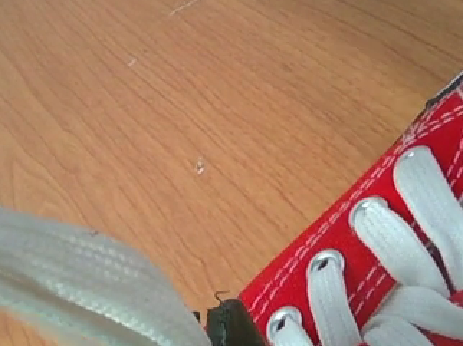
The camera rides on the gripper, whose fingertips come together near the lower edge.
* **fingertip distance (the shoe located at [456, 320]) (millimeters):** 46
